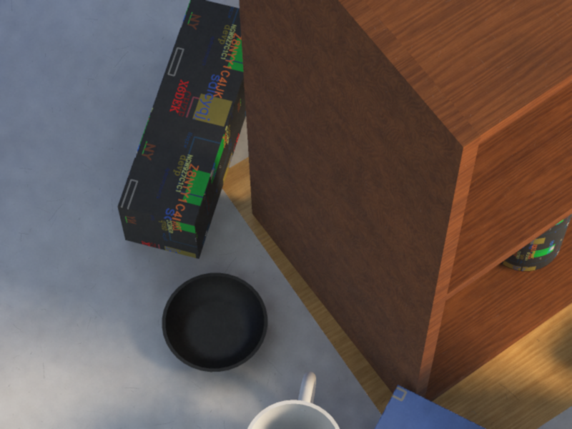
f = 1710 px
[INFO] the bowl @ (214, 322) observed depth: 1.5 m.
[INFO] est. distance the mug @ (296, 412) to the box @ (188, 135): 0.3 m.
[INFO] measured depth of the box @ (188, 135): 1.5 m.
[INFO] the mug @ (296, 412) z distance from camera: 1.4 m.
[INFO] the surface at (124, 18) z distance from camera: 1.6 m.
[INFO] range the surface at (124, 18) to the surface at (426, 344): 0.5 m.
